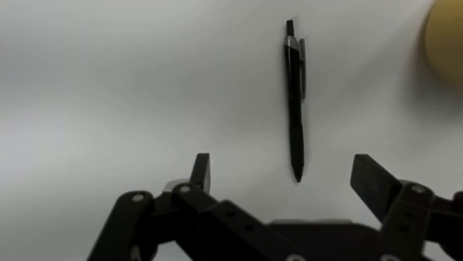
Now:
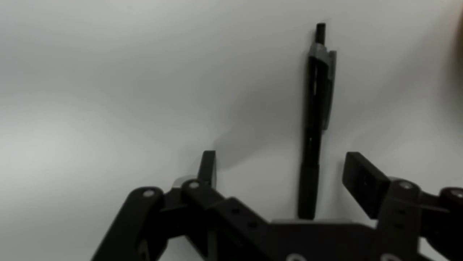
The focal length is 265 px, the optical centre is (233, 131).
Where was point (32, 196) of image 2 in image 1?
[96, 134]
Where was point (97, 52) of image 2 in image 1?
[149, 35]
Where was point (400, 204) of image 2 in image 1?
on the gripper
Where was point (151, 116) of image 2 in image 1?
[183, 84]
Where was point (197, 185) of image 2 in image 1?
on the gripper
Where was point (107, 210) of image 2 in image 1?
[146, 150]
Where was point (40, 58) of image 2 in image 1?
[110, 37]
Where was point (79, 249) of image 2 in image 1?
[125, 177]
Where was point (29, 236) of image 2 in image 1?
[92, 164]
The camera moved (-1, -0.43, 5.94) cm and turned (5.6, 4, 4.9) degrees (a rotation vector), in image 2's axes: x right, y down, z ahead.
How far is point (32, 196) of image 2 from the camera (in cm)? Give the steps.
In image 1: (96, 134)
Lens distortion: small
Without the rotation = (96, 134) rotated by (-5.6, -4, -4.9) degrees = (72, 174)
Disparity in x = 72 - 32 = 40 px
Pixels from centre = 72 - 233 = -161 px
Depth = (focal length * move right - pixels from centre * move ahead) / disparity = (265 * (-1) - (-161) * 5.94) / 40 = (-265 - (-956.34)) / 40 = 691.34 / 40 = 17.3 cm
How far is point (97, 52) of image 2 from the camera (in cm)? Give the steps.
In image 1: (149, 35)
Lens distortion: small
Without the rotation = (149, 35) rotated by (-5.6, -4, -4.9) degrees = (124, 69)
Disparity in x = 124 - 97 = 27 px
Pixels from centre = 124 - 233 = -109 px
Depth = (focal length * move right - pixels from centre * move ahead) / disparity = (265 * (-1) - (-109) * 5.94) / 27 = (-265 - (-647.46)) / 27 = 382.46 / 27 = 14.2 cm
